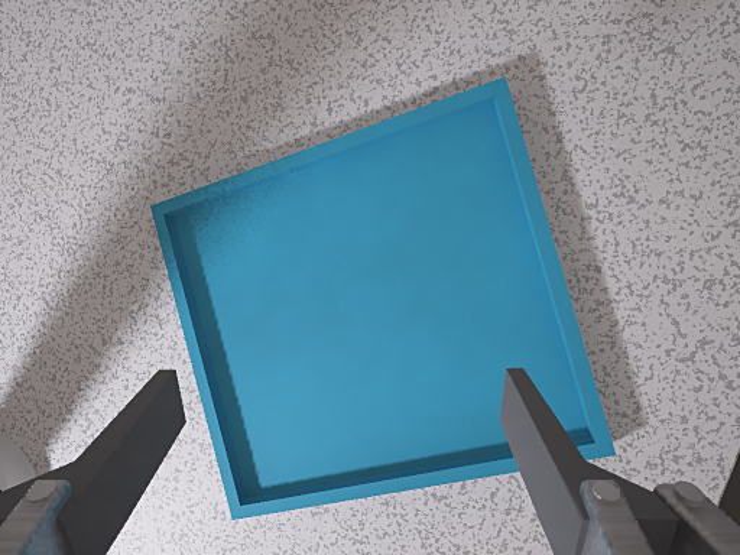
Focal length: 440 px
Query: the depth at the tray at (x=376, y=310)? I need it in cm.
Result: Around 22.7 centimeters.
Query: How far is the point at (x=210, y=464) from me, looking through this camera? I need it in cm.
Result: Looks like 25.3 centimeters.
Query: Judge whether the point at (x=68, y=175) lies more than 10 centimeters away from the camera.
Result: yes
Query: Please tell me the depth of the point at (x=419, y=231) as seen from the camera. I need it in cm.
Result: Its depth is about 22.1 centimeters.
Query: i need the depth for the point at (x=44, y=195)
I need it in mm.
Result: It's roughly 274 millimeters from the lens.
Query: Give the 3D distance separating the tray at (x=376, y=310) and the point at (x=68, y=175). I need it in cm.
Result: Roughly 21.0 centimeters in a straight line.
